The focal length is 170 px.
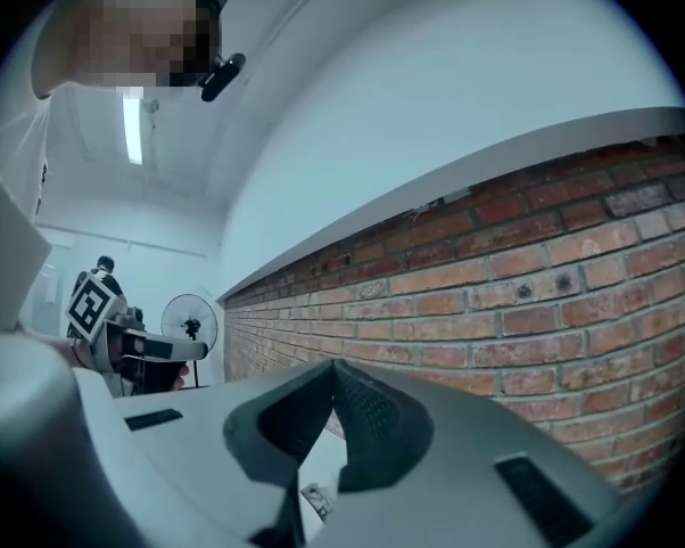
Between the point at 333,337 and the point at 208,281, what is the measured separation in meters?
2.431

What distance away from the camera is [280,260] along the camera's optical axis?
69.8 cm

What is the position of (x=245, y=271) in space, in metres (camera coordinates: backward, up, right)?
(-0.985, 0.015, -0.607)

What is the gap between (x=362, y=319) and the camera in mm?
491

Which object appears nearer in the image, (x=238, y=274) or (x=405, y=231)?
(x=405, y=231)

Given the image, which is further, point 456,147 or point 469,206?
point 469,206

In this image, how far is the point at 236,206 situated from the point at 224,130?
889mm

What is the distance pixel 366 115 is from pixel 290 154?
52.1 centimetres

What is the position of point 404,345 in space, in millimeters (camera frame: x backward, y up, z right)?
(-389, -175, 152)

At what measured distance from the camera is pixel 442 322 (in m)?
0.339

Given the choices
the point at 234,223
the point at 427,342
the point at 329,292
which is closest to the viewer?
the point at 427,342

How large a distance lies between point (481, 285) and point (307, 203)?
1.755 ft

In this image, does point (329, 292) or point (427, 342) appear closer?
point (427, 342)

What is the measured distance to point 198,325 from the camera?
159.3cm

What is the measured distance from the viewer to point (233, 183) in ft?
6.760

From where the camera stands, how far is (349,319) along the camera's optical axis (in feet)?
1.725

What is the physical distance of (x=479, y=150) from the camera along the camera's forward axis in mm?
204

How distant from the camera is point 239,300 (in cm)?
151.1

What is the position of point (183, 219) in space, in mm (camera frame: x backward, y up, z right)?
(-1926, 818, -2348)

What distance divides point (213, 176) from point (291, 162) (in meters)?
2.087

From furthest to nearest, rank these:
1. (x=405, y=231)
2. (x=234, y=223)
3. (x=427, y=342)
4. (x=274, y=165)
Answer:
1. (x=234, y=223)
2. (x=274, y=165)
3. (x=405, y=231)
4. (x=427, y=342)

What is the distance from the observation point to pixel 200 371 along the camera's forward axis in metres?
1.716

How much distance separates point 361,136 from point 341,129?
0.135 metres
